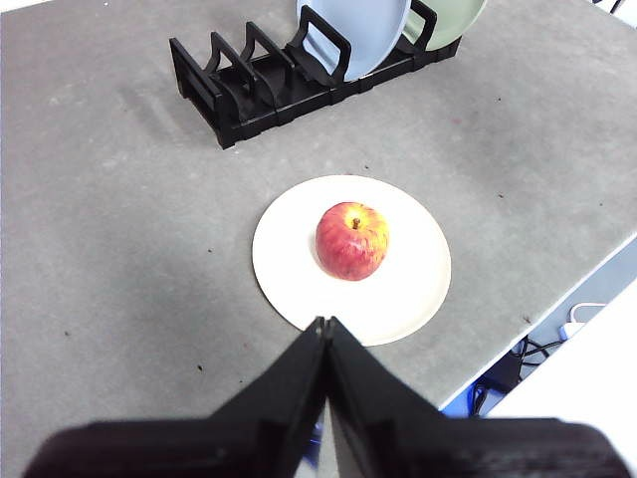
Set the gripper width for the apple: how wide is it? Reply in plain English.
I'd estimate 0.074 m.
Find the distance between the apple seen at (x=353, y=242) and the plate seen at (x=408, y=300). Reply in plain English.
Somewhere around 0.084 m.
For this image, determine the depth of the apple. Reply in plain English.
Roughly 0.432 m.
